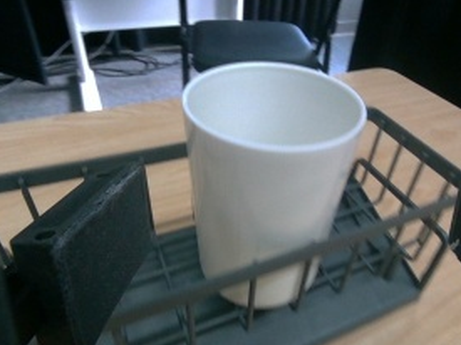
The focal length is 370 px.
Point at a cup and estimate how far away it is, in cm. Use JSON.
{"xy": [272, 178], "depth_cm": 12.5}
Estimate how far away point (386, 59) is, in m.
1.340
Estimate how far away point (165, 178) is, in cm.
32.8
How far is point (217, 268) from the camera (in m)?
0.170
